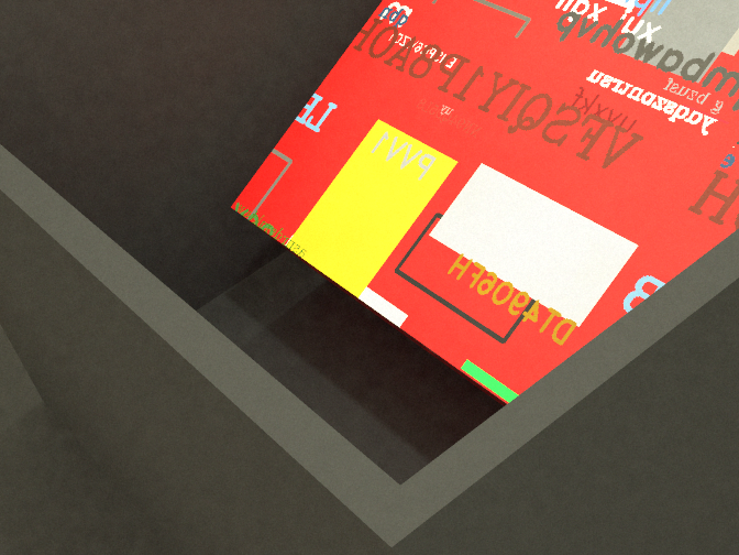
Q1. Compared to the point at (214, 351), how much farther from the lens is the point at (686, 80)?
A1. 13.6 cm

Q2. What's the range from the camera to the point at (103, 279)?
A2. 30.1 cm

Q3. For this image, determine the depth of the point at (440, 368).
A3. 49.5 cm

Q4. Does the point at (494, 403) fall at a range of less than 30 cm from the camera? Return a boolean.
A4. false

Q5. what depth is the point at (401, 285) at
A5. 43.7 cm

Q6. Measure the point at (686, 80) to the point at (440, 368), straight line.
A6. 14.7 cm

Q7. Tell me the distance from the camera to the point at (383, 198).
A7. 45.9 cm

